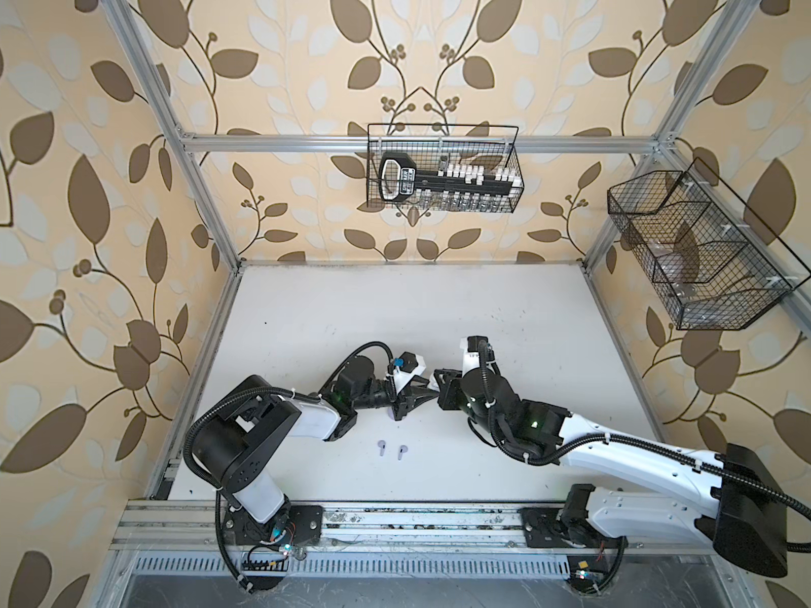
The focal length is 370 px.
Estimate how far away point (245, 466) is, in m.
0.453
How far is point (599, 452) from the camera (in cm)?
49.9
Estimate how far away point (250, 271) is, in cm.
122.5
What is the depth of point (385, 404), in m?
0.760
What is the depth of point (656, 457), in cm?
46.6
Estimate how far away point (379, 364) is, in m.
0.720
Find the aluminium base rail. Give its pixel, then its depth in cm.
(428, 541), 74.6 cm
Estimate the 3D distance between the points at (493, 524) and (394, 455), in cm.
24.4
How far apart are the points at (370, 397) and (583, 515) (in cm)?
42.0
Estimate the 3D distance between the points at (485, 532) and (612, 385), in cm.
49.1
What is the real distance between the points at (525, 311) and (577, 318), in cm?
14.8
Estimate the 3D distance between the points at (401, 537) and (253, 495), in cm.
34.0
